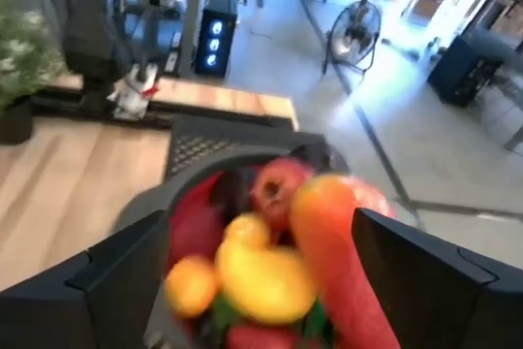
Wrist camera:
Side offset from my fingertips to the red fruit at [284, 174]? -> 18 millimeters to the right
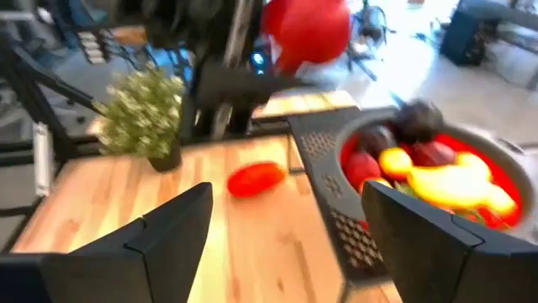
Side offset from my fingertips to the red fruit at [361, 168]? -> 88 millimeters to the right
